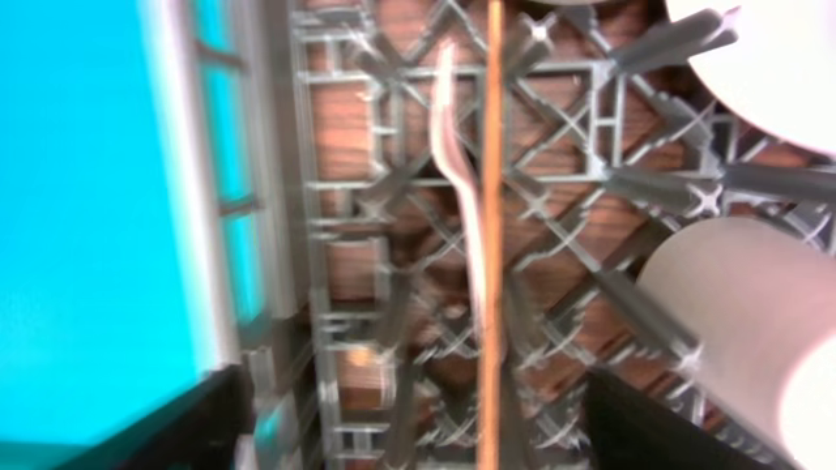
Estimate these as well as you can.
L/R offset to the white fork at (456, 170) (meters): 0.017 right
fingertip plane to the white fork at (456, 170) (meters): 0.104
